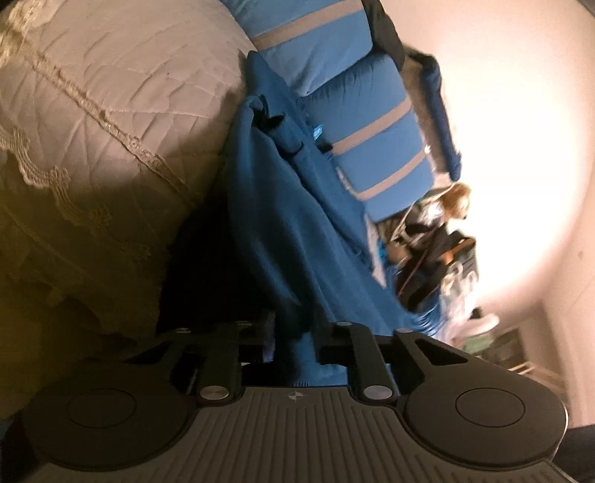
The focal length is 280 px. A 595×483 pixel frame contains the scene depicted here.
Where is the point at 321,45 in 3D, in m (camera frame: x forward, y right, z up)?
(0.516, 0.063, 0.473)

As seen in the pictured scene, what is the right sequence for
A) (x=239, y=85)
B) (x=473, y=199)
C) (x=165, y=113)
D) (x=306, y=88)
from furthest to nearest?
(x=473, y=199) > (x=306, y=88) > (x=239, y=85) > (x=165, y=113)

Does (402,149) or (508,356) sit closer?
(402,149)

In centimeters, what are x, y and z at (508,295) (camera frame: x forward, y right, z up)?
(242.3, 243.9, -52.9)

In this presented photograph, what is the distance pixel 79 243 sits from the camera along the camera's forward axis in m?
0.177

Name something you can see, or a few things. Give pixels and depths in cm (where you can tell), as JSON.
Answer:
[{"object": "dark blue garment", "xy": [293, 222]}, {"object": "quilted bedspread", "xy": [123, 97], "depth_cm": 15.5}]

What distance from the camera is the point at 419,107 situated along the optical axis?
0.783 meters

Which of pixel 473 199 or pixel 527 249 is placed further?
pixel 527 249

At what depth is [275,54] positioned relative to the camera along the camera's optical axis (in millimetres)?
519

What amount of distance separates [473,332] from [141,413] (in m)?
2.516

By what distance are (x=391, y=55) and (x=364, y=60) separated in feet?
0.286

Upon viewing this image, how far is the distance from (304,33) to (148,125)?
51.3 cm

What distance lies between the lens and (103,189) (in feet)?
0.535

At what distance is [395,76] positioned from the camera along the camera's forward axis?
0.631 m

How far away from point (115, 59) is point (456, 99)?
1215mm

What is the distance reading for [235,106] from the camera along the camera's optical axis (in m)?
0.301

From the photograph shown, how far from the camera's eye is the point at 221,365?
0.071 meters

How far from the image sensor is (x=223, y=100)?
278 mm
